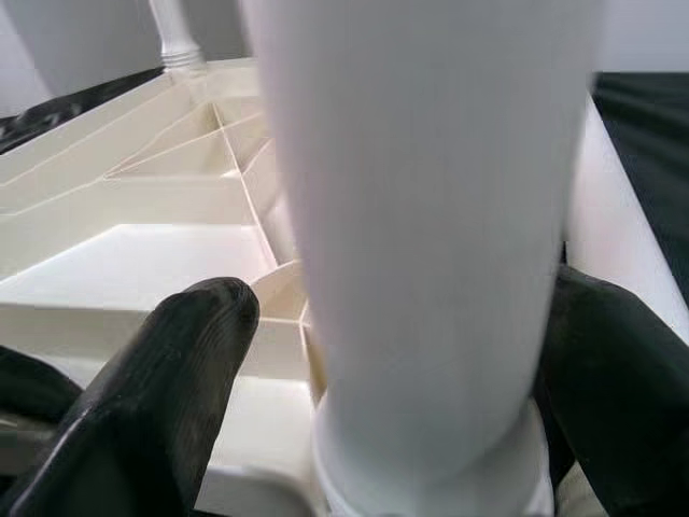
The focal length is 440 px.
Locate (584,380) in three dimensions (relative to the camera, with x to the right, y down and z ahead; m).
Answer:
(0.039, 0.020, 0.069)

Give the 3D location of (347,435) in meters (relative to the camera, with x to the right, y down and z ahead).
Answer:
(0.001, 0.035, 0.084)

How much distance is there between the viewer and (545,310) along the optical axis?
7.4cm

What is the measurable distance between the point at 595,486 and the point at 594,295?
3.1cm

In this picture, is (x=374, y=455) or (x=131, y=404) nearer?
(x=131, y=404)

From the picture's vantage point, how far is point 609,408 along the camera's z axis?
6.6 centimetres

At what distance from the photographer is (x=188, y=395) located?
0.06m

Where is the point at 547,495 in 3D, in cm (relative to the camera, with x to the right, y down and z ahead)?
(3.8, 4.5, 8.1)

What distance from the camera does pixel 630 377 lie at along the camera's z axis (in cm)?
6.3

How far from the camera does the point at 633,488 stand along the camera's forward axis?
6.3 cm

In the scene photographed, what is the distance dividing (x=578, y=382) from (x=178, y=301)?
0.225ft

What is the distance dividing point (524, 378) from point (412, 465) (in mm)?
25

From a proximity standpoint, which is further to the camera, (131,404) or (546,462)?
(546,462)

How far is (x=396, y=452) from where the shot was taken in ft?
0.25

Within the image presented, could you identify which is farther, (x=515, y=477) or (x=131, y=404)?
(x=515, y=477)

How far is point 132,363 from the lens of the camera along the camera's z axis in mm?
62

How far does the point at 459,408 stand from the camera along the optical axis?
7.1cm

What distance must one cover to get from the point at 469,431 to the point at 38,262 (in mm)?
276

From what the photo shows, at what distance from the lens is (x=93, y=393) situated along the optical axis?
0.06 meters
